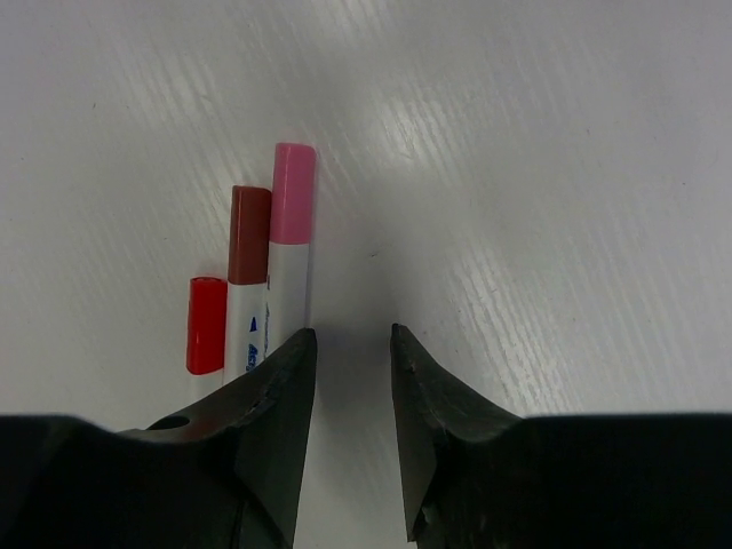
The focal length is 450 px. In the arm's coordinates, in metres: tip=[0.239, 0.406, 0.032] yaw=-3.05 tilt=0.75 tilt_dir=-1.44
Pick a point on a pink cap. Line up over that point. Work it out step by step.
Pink cap: at (293, 182)
Where the gripper would land: (352, 335)
Offset right in the image ≈ -0.017 m
Offset up in the image ≈ 0.050 m
Image right, in the arm's axes = (cos(yaw), sin(yaw)) = (cos(-3.05), sin(-3.05)) = (-0.996, -0.091)
Image up, in the arm's axes = (-sin(yaw), cos(yaw)) = (0.091, -0.996)
Move = offset right * image right + offset up * image up = -0.017 * (-0.996, -0.091) + 0.050 * (0.091, -0.996) = (0.021, -0.048) m
Target = tip + move = (0.239, 0.406) + (0.021, -0.048) = (0.260, 0.358) m
Length of the move = sqrt(0.021^2 + (-0.048)^2) = 0.052 m
Already lined up (within 0.02 m)? 0.052 >= 0.02, so no
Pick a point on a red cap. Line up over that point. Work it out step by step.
Red cap: at (207, 300)
Where the gripper would land: (352, 335)
Offset right in the image ≈ -0.046 m
Offset up in the image ≈ 0.013 m
Image right, in the arm's axes = (cos(yaw), sin(yaw)) = (cos(-3.05), sin(-3.05)) = (-0.996, -0.091)
Image up, in the arm's axes = (-sin(yaw), cos(yaw)) = (0.091, -0.996)
Move = offset right * image right + offset up * image up = -0.046 * (-0.996, -0.091) + 0.013 * (0.091, -0.996) = (0.047, -0.009) m
Target = tip + move = (0.239, 0.406) + (0.047, -0.009) = (0.286, 0.397) m
Length of the move = sqrt(0.047^2 + (-0.009)^2) = 0.048 m
Already lined up (within 0.02 m)? 0.048 >= 0.02, so no
